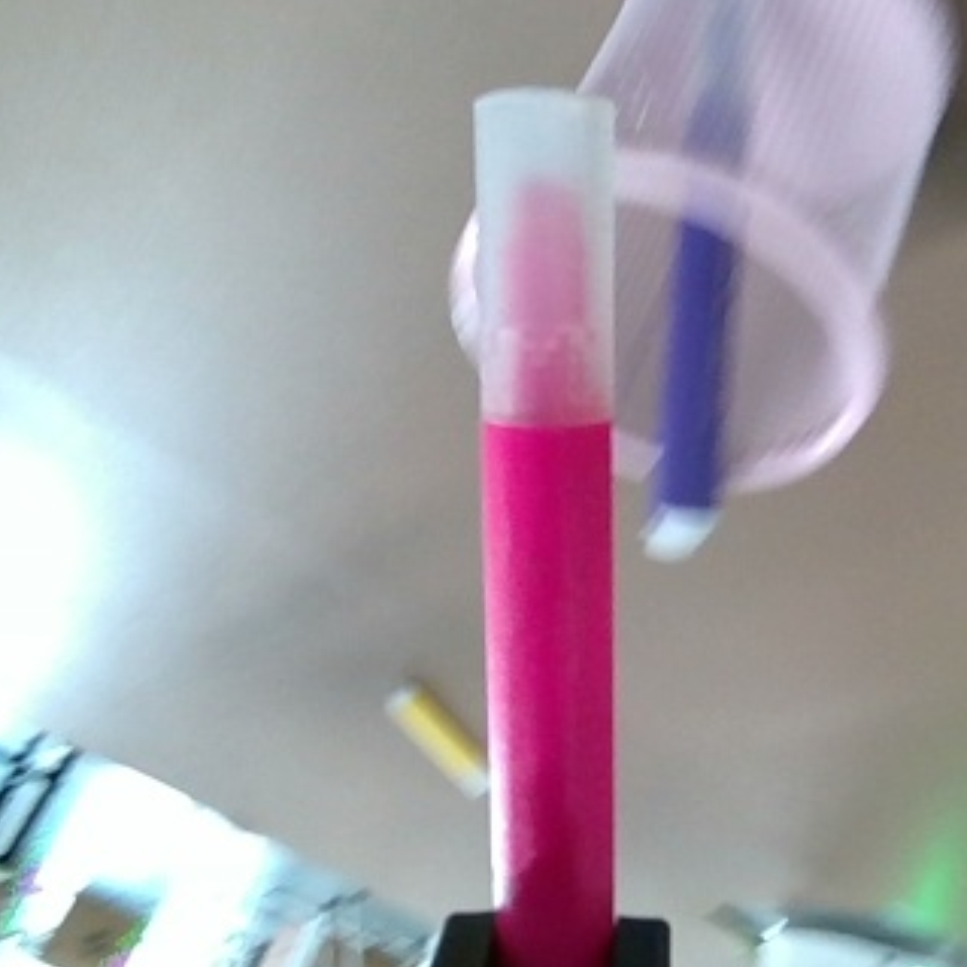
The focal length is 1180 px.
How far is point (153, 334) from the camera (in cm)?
48.3
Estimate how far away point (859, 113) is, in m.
0.241
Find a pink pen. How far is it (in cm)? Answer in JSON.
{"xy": [544, 140], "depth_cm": 12.2}
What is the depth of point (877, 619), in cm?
48.5
